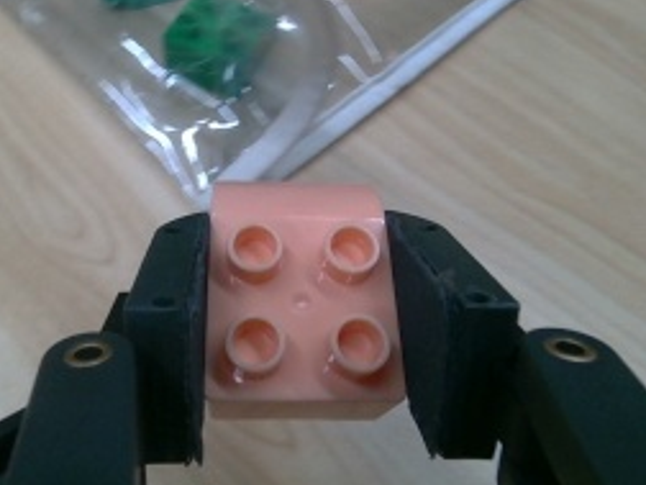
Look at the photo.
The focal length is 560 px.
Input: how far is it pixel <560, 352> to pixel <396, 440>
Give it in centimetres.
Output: 9.6 cm
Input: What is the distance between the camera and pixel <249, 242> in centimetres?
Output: 9.2 cm
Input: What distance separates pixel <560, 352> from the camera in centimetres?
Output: 7.0 cm
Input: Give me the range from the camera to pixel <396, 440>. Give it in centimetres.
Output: 15.7 cm
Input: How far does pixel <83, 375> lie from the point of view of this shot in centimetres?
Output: 6.0 cm
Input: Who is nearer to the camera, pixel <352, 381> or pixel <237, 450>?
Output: pixel <352, 381>
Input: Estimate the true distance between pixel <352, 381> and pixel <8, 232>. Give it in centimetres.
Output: 13.3 cm
